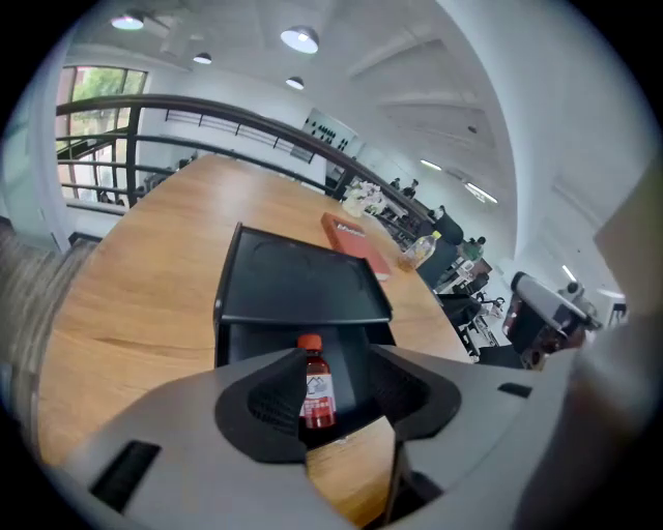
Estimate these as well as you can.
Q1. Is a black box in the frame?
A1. yes

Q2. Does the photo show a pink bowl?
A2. no

